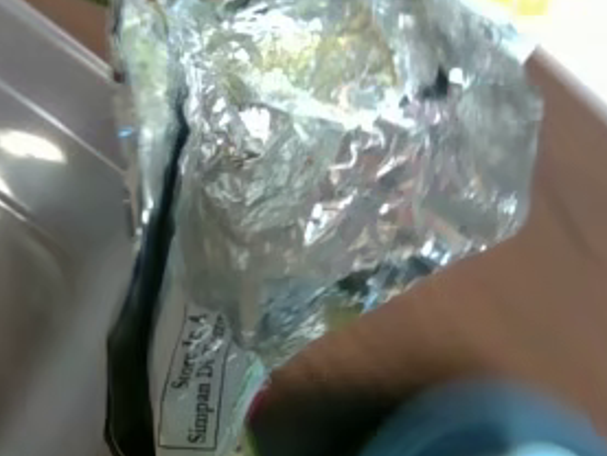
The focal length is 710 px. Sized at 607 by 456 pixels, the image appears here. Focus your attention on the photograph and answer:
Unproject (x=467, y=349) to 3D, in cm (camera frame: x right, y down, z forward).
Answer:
(8.4, 6.5, 39.2)

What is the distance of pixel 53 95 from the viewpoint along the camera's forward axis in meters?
0.228

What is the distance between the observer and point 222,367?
7.8 centimetres

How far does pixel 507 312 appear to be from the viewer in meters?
0.420

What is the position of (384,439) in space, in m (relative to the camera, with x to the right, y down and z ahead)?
(0.032, 0.086, 0.293)

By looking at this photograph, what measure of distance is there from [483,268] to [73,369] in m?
0.246

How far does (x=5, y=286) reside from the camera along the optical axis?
0.860 feet

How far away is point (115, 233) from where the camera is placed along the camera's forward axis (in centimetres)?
29.6

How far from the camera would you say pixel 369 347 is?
0.355 m

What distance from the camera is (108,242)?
292 millimetres

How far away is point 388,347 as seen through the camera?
362 millimetres

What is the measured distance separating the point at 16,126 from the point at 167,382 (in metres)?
0.230

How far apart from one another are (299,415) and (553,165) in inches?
10.57

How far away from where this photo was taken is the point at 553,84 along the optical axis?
53.1 cm

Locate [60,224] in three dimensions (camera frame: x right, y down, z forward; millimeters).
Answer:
(-100, -2, 283)

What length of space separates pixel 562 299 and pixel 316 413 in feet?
0.647
